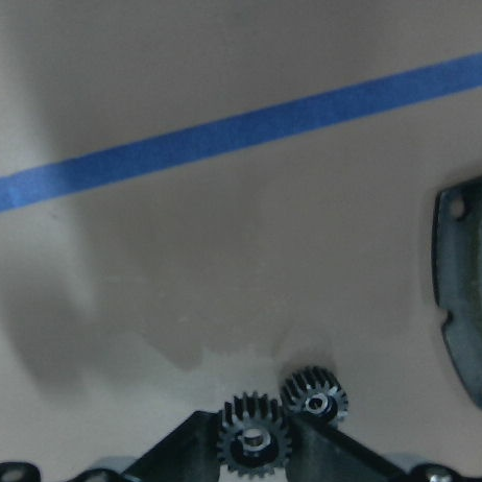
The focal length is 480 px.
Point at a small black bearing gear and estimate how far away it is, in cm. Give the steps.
Position in the image: (254, 437)
Edge pixels: (254, 392), (254, 475)
Apparent size = 475 - 392 = 83 px
Actual size ≈ 2.2 cm
Depth = focal length · actual size / apparent size = 480 · 2.2 / 83 = 12.7 cm
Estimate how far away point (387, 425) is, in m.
0.185
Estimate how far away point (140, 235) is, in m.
0.151
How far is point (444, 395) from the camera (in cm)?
18.4
